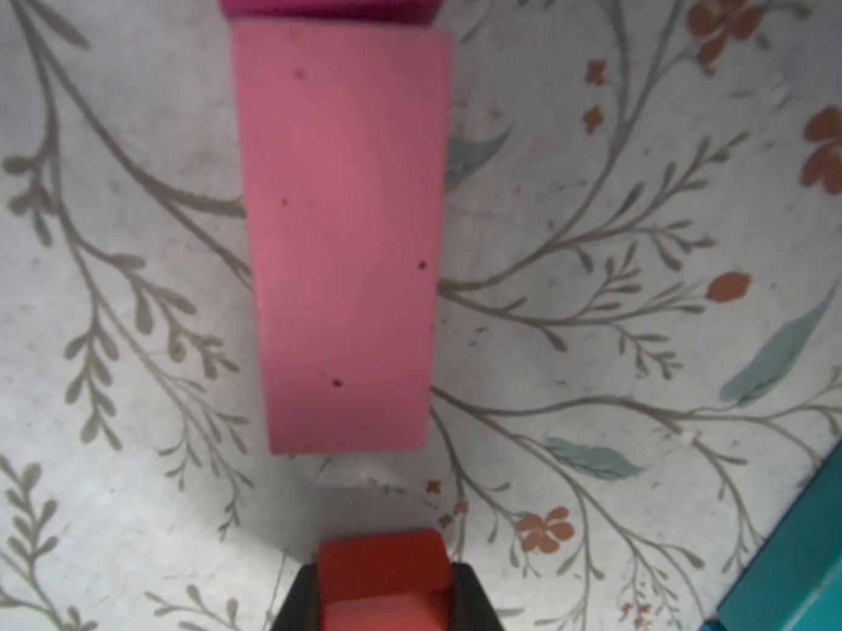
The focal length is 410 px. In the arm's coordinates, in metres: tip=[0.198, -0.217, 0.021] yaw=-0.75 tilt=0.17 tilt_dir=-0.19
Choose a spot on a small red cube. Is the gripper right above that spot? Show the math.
Small red cube: at (383, 622)
Where the gripper would land: (379, 585)
Gap right in the image: about 0.000 m
Gap up in the image: about -0.001 m
Image right, in the arm's axes = (cos(yaw), sin(yaw)) = (cos(-0.75), sin(-0.75)) = (0.732, -0.682)
Image up, in the arm's axes = (-sin(yaw), cos(yaw)) = (0.682, 0.732)
Move = gap right * image right + gap up * image up = 0.000 * (0.732, -0.682) + (-0.001) * (0.682, 0.732) = (-0.001, -0.001) m
New position = tip + move = (0.198, -0.217) + (-0.001, -0.001) = (0.197, -0.218) m
Length of the move = sqrt((-0.001)^2 + (-0.001)^2) = 0.001 m
Lined up (within 0.02 m)? 0.001 < 0.02, so yes
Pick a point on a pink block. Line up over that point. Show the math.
Pink block: at (342, 241)
Where the gripper would land: (379, 585)
Gap right in the image: about -0.006 m
Gap up in the image: about 0.074 m
Image right, in the arm's axes = (cos(yaw), sin(yaw)) = (cos(-0.75), sin(-0.75)) = (0.732, -0.682)
Image up, in the arm's axes = (-sin(yaw), cos(yaw)) = (0.682, 0.732)
Move = gap right * image right + gap up * image up = -0.006 * (0.732, -0.682) + 0.074 * (0.682, 0.732) = (0.046, 0.058) m
New position = tip + move = (0.198, -0.217) + (0.046, 0.058) = (0.244, -0.159) m
Length of the move = sqrt(0.046^2 + 0.058^2) = 0.074 m
Lined up before the move (within 0.02 m)? 0.074 >= 0.02, so no
